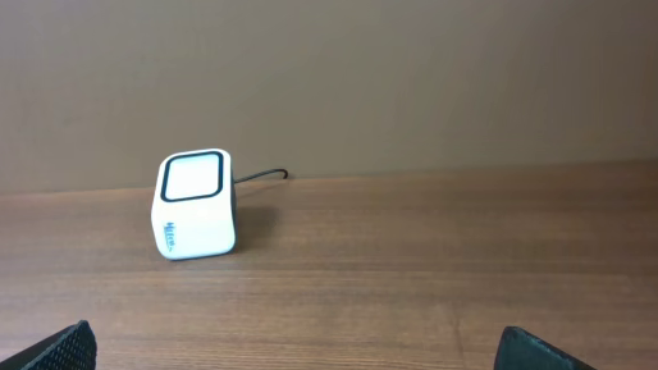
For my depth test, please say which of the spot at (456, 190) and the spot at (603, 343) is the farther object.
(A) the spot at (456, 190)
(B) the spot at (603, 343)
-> (A)
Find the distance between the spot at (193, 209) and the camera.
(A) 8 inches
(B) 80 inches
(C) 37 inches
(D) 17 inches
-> (D)
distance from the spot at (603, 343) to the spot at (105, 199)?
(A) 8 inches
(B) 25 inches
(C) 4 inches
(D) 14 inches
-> (B)
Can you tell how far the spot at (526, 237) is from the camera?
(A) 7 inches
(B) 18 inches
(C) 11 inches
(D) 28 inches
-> (B)
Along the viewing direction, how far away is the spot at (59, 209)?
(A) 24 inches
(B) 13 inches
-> (A)
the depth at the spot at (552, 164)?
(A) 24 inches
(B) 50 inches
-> (A)
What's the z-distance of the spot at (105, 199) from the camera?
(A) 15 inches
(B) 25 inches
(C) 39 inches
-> (B)
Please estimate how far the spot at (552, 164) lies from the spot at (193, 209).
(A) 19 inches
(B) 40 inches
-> (A)
